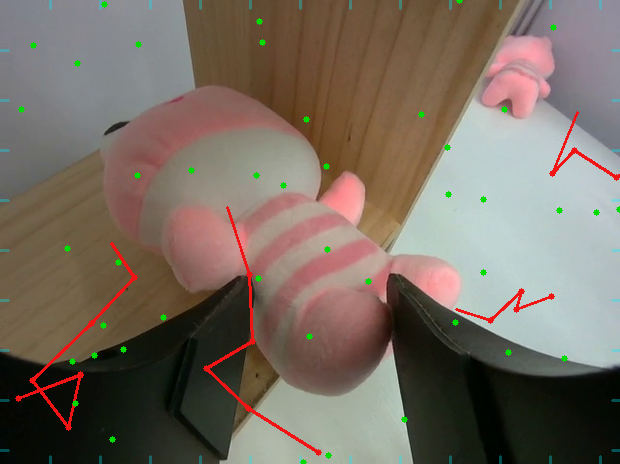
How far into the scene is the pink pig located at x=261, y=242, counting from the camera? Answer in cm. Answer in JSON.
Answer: {"value_cm": 15.1}
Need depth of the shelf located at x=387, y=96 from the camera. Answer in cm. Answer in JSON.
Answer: {"value_cm": 20.6}
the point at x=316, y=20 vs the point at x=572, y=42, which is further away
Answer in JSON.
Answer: {"value": "point at x=572, y=42"}
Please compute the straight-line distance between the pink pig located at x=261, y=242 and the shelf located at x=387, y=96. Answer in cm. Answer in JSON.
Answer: {"value_cm": 11.4}
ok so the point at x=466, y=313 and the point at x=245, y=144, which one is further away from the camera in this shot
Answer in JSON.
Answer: {"value": "point at x=466, y=313"}
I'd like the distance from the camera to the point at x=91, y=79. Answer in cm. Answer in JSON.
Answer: {"value_cm": 42.9}
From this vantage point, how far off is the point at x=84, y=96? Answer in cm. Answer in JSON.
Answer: {"value_cm": 43.8}
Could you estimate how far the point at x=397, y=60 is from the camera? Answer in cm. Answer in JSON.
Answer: {"value_cm": 19.0}
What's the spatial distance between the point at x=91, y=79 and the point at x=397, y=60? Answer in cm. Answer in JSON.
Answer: {"value_cm": 39.2}
